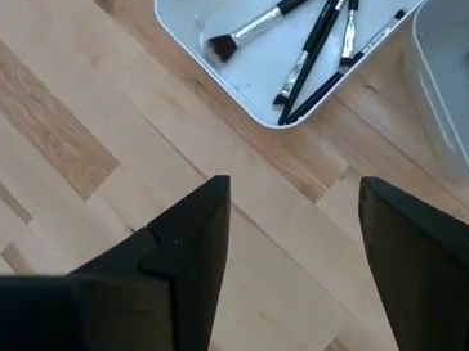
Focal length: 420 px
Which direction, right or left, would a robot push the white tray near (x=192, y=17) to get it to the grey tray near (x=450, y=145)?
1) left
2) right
2
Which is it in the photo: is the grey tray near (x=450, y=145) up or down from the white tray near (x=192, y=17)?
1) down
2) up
1
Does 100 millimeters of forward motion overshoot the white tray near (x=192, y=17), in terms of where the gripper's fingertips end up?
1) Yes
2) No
2
